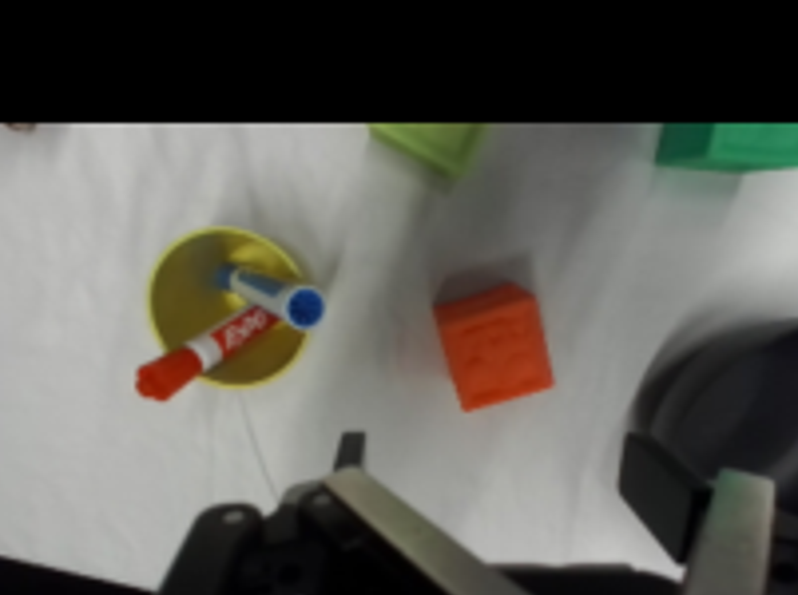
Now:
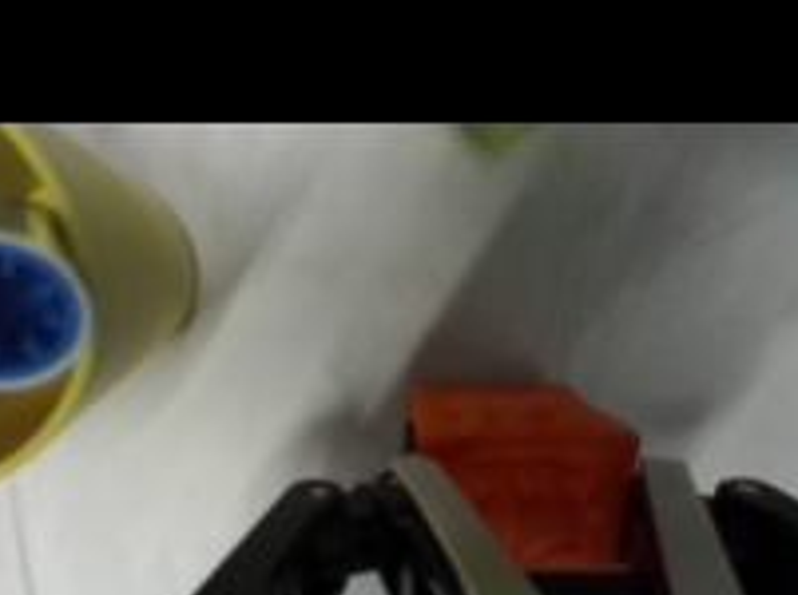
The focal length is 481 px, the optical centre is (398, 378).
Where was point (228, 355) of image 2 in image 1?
[335, 315]
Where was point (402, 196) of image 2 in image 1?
[406, 213]
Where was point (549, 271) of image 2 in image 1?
[492, 233]
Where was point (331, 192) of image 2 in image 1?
[370, 220]
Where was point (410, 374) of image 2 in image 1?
[430, 305]
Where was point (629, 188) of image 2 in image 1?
[525, 179]
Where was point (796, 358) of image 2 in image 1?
[645, 248]
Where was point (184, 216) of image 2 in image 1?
[300, 249]
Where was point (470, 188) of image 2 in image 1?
[440, 200]
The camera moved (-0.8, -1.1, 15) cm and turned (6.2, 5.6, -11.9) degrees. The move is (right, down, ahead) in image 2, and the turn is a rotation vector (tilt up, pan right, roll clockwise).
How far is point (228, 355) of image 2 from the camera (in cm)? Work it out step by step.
In image 1: (335, 315)
Lens distortion: small
Corrected for the turn = (335, 315) rotated by (-6.2, -5.6, 11.9) degrees = (297, 350)
Shift in x = 297 - 228 = 69 px
Pixels from centre = 297 - 398 = -101 px
Depth = (focal length * move right - pixels from centre * move ahead) / shift = (481 * (-0.8) - (-101) * 15) / 69 = (-384.8 - (-1515)) / 69 = 1130.2 / 69 = 16.4 cm
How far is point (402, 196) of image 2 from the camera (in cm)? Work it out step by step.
In image 1: (406, 213)
Lens distortion: small
Corrected for the turn = (406, 213) rotated by (-6.2, -5.6, 11.9) degrees = (387, 269)
Shift in y = 269 - 196 = 73 px
Pixels from centre = 269 - 378 = -109 px
Depth = (focal length * move down - pixels from centre * move ahead) / shift = (481 * (-1.1) - (-109) * 15) / 73 = (-529.1 - (-1635)) / 73 = 1105.9 / 73 = 15.1 cm
